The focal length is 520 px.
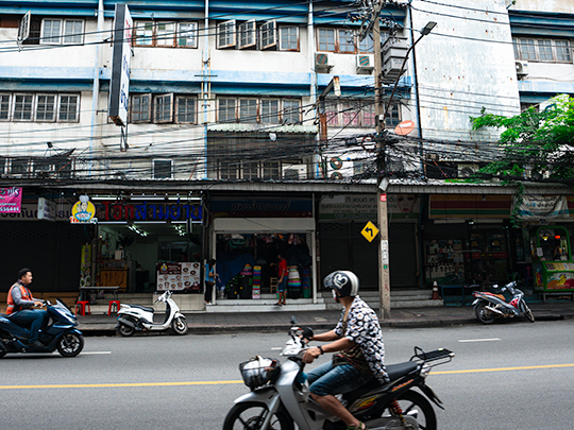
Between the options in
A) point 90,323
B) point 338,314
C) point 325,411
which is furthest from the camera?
point 338,314

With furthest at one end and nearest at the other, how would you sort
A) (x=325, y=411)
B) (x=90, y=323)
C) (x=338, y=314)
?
(x=338, y=314), (x=90, y=323), (x=325, y=411)

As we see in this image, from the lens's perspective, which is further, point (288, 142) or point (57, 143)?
point (57, 143)

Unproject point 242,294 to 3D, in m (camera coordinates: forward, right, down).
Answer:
(18.63, -1.59, 2.77)

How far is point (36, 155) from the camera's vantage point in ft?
60.5

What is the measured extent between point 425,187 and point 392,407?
1406 centimetres

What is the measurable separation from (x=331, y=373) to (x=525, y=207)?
16.3 m

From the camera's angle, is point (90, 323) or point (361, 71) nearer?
point (90, 323)

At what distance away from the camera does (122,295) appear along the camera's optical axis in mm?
18119

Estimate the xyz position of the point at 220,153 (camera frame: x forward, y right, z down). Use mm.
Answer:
(18984, -2478, -2300)

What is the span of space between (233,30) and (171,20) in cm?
243

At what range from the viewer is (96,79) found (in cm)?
1849

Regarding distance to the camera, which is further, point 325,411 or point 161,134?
point 161,134

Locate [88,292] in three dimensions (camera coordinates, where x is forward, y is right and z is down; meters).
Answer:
(17.66, -6.77, 2.61)

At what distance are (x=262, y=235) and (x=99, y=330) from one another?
7004mm

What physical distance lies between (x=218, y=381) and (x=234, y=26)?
1602 cm

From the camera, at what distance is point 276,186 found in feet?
55.6

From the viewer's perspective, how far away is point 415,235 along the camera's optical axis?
810 inches

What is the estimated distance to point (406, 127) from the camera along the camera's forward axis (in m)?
15.3

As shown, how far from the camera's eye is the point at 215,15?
20.0m

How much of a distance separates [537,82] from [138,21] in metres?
16.7

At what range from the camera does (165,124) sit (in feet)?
63.0

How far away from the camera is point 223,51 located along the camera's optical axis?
65.3ft
